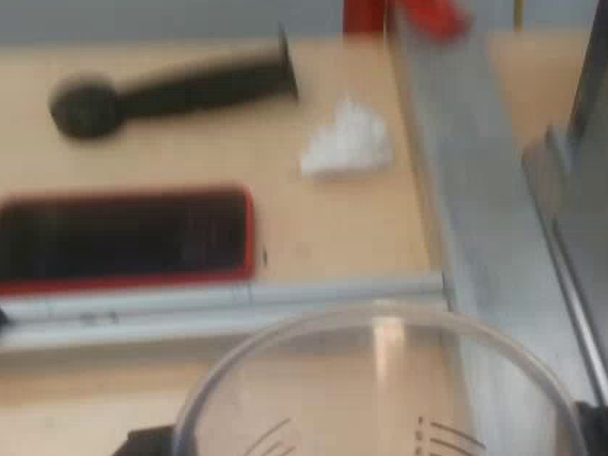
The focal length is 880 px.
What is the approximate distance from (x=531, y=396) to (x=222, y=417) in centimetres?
4.2

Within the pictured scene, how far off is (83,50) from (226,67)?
0.115 meters

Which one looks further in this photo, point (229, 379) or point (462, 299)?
point (462, 299)

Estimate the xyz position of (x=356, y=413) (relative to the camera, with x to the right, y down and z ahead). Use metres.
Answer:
(0.008, 0.029, 0.135)

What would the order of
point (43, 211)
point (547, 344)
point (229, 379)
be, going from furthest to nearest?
point (43, 211) > point (547, 344) > point (229, 379)

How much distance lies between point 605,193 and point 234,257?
194 millimetres

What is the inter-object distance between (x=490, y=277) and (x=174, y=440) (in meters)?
0.322

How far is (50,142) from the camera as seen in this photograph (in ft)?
1.842

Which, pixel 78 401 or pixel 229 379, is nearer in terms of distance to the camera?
pixel 229 379

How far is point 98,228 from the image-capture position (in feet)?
1.619

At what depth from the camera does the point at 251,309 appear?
0.436 meters

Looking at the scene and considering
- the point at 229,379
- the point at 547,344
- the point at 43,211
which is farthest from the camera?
the point at 43,211

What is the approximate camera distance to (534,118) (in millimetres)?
563

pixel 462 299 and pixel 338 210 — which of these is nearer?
pixel 462 299

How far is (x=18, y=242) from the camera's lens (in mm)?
488

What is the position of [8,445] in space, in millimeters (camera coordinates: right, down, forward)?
(-139, 102, 418)

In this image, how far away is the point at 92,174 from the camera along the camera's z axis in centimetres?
54.1

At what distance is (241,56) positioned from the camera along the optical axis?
58.6cm

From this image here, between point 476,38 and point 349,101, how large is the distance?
0.293 ft

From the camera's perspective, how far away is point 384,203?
0.518 m

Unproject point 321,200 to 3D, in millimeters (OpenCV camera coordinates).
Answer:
(10, -16, 521)

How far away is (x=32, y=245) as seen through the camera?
0.485 metres

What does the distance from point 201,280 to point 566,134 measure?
0.202 metres
